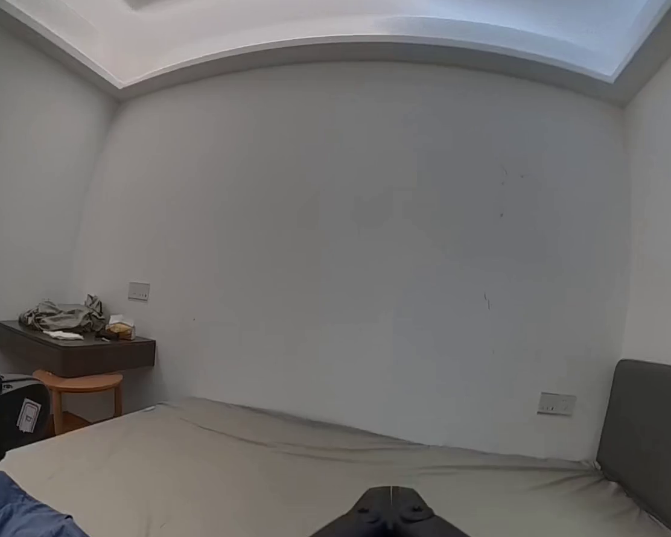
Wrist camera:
Looking at this photo, would you say the surface at <540, 130> is nearer to the camera than the surface at <315, 55>? Answer yes or no.
yes
Would you say the surface at <501, 384> or the surface at <228, 69> is farther from the camera?
the surface at <228, 69>
What depth would a depth sensor at the camera report for the surface at <174, 234> in m?
1.78 m
From the camera, how far is the surface at <300, 190> in m?
1.63 m
What is the distance between the camera and the surface at <606, 196> in m?
1.27 m
